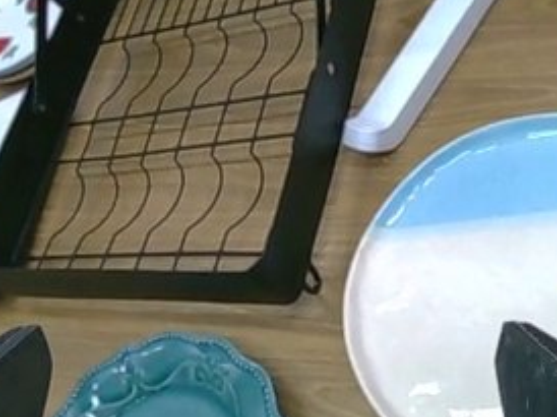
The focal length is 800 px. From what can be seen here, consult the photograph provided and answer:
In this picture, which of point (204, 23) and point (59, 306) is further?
point (204, 23)

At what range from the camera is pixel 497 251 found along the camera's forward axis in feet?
1.439

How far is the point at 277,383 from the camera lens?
0.489m

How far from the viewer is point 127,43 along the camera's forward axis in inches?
29.01

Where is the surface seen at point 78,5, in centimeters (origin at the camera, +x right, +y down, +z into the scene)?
(-17.7, -17.9, 71.6)

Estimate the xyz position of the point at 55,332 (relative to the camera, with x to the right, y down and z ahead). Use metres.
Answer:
(-0.171, 0.096, 0.615)

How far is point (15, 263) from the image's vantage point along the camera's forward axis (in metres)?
0.643

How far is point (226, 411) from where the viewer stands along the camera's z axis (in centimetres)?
48.7

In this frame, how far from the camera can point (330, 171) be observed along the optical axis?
0.518 meters

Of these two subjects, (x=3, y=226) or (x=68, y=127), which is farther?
(x=68, y=127)

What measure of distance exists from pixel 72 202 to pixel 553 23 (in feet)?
1.296

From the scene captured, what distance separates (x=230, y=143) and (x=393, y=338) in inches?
8.64

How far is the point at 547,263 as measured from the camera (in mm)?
419

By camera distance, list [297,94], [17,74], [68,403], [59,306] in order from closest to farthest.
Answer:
[68,403] < [297,94] < [59,306] < [17,74]

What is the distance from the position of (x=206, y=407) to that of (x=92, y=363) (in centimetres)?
12.1

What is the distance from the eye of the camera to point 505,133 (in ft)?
1.530

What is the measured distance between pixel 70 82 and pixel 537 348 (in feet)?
2.082

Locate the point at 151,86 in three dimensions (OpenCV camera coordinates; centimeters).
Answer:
(-10.7, -10.3, 68.4)

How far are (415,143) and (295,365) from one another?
0.164 meters

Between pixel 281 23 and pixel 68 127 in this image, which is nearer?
pixel 281 23

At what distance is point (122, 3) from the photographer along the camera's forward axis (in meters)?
0.773

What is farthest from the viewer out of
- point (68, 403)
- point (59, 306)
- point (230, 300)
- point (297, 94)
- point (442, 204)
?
point (59, 306)

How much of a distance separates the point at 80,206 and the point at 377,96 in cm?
26.6
